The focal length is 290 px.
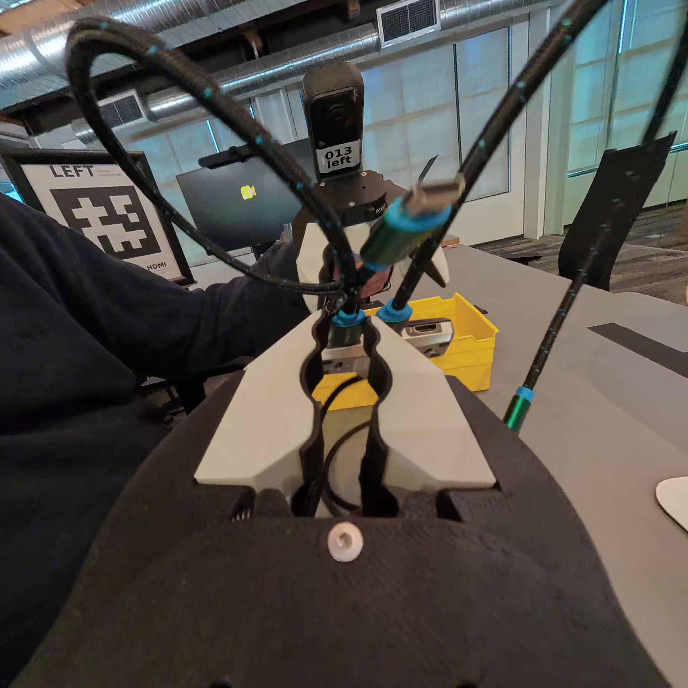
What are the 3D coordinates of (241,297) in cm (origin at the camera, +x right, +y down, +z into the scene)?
(-15.0, -6.7, 42.2)

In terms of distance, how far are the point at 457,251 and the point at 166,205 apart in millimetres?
1663

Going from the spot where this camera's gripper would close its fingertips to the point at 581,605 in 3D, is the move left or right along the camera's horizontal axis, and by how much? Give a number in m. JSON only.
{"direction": "right", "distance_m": 0.037}

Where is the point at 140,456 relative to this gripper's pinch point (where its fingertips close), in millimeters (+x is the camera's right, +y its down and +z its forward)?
(-228, 140, 170)

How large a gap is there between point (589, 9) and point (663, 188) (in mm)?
6409

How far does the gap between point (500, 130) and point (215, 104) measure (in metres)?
0.080

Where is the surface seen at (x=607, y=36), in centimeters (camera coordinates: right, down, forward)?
(332.2, -387.2, 363.3)

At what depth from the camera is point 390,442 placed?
0.235ft

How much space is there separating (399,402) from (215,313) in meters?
0.425

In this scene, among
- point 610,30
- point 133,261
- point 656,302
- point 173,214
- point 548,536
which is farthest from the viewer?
point 610,30

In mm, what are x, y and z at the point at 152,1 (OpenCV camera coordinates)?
(-1542, -2751, 2319)

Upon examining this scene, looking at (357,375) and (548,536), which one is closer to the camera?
(548,536)

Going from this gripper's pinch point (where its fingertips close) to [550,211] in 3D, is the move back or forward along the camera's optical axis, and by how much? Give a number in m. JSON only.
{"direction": "forward", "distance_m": 4.286}

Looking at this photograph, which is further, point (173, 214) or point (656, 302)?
point (656, 302)

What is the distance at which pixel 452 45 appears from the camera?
13.033 ft

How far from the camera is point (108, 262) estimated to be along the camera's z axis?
37.1 cm

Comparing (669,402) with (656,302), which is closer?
(669,402)

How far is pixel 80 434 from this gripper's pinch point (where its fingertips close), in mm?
301

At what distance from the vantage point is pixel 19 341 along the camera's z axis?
0.263 m

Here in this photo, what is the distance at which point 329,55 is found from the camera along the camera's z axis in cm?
350.6

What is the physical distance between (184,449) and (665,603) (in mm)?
328

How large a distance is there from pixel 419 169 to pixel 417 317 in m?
4.950

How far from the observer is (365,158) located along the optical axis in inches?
179.47

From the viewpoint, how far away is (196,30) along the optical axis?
8.403 feet

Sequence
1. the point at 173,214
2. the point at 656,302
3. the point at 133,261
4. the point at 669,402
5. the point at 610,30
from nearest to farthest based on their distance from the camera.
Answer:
the point at 173,214 → the point at 669,402 → the point at 656,302 → the point at 133,261 → the point at 610,30

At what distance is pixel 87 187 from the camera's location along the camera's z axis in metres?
0.614

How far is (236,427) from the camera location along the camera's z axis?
0.075m
